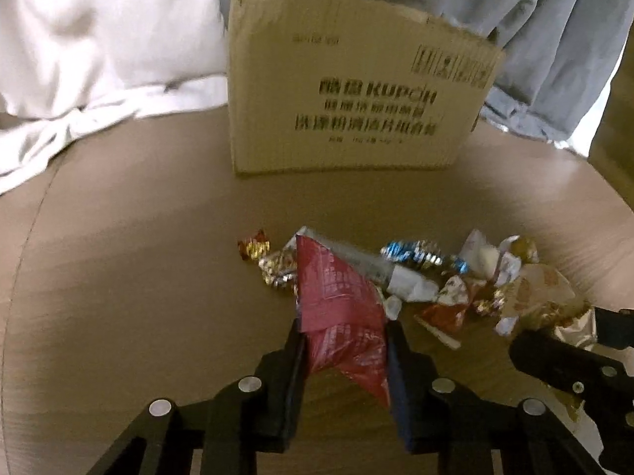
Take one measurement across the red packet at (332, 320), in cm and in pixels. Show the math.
Real span ≈ 3.3 cm
Edge pixels: (300, 322), (385, 318)
Span in the image = √((385 − 300)² + (322 − 318)²) = 85 px
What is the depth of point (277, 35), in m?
0.158
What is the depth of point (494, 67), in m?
0.211
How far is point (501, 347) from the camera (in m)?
0.191
